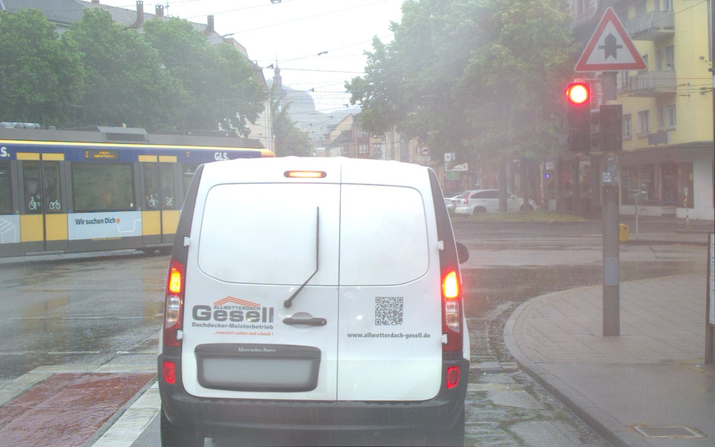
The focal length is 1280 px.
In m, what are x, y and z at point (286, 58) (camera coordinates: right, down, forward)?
(-0.37, -0.86, 6.88)

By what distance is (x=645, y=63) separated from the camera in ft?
48.2

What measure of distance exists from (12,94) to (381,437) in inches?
2904

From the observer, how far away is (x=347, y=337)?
22.4 feet

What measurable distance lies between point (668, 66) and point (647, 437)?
185 inches

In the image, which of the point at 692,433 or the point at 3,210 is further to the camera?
the point at 3,210

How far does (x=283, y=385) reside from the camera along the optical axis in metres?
6.84

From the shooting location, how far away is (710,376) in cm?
1137

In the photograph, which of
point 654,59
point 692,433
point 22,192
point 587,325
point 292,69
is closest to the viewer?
point 292,69

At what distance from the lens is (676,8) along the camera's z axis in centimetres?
1167

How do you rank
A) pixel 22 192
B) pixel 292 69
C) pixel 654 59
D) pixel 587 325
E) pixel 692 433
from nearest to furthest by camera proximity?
1. pixel 292 69
2. pixel 692 433
3. pixel 654 59
4. pixel 587 325
5. pixel 22 192

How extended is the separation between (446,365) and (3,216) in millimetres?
24164

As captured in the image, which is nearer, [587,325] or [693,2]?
[693,2]

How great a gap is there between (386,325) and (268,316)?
638 mm

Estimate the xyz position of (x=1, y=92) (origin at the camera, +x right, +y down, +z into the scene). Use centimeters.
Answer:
(-2167, -767, 7823)

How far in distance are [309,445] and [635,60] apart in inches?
360

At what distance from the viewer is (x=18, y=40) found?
7638 centimetres

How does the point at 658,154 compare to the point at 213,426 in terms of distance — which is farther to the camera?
the point at 658,154

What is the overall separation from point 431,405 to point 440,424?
107mm

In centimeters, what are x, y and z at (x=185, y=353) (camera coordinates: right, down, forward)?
(-92, 72, 689)

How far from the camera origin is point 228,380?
689 cm

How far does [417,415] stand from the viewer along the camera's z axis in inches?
267

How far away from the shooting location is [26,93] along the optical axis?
7630cm
